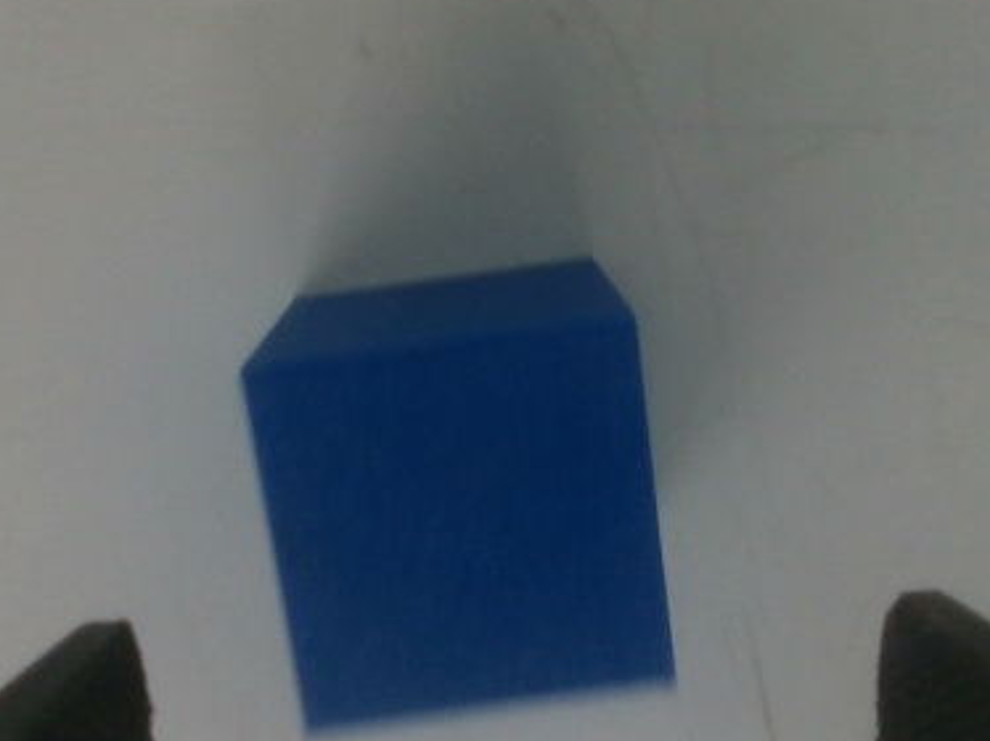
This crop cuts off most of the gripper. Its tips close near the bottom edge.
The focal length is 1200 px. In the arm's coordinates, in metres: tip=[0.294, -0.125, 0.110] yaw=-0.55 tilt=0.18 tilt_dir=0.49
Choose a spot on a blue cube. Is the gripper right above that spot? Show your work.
Blue cube: pixel (464, 501)
Going straight down, the gripper lands at: (497, 600)
Offset right in the picture ~ -0.003 m
Offset up in the picture ~ 0.013 m
Picture right, in the arm's axes = (cos(yaw), sin(yaw)) = (cos(-0.55), sin(-0.55)) = (0.853, -0.523)
Picture up, in the arm's axes = (-sin(yaw), cos(yaw)) = (0.523, 0.853)
Move = offset right * picture right + offset up * picture up = -0.003 * (0.853, -0.523) + 0.013 * (0.523, 0.853) = (0.004, 0.013) m
Goal = tip + move = (0.294, -0.125) + (0.004, 0.013) = (0.298, -0.112) m
Distance to move = sqrt(0.004**2 + 0.013**2) = 0.014 m
Lined up (within 0.02 m)? 0.014 < 0.02, so yes
